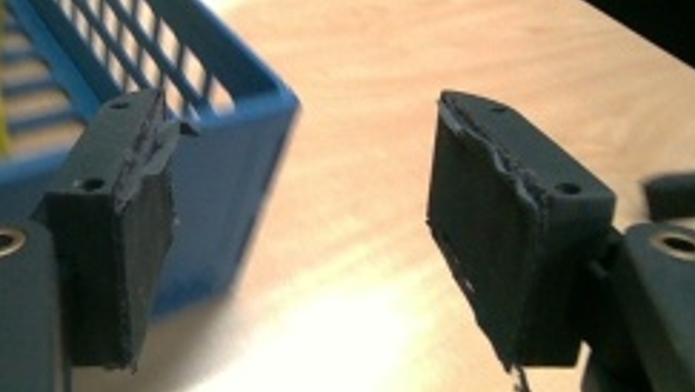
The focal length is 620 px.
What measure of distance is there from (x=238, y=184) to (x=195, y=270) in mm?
40

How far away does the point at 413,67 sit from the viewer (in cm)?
38.2

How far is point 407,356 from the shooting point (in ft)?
0.77

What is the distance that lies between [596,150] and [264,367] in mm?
257

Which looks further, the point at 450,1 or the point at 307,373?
the point at 450,1

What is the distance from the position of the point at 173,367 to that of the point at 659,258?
6.28 inches

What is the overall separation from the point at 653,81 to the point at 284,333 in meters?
0.38

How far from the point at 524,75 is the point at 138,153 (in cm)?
37.2

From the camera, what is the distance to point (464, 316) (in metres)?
0.26

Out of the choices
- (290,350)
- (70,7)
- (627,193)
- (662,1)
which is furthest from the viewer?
(662,1)

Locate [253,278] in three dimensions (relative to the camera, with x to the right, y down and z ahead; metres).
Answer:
(-0.036, 0.031, 0.232)

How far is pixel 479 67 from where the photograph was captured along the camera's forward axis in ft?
1.34

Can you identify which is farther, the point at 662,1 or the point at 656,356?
the point at 662,1

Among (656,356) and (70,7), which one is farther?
(70,7)

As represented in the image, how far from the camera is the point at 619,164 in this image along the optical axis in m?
0.38

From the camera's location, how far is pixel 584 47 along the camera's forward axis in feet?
1.60

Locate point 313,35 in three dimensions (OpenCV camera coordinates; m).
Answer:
(-0.021, -0.098, 0.373)

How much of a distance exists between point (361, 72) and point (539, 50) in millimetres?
164

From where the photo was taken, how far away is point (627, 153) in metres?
0.39

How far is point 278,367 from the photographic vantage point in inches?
8.31

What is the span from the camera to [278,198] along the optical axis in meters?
0.27

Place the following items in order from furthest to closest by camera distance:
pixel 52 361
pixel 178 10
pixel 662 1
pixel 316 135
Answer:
pixel 662 1 → pixel 316 135 → pixel 178 10 → pixel 52 361

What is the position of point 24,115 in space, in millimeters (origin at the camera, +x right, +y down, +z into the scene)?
(-138, -34, 247)
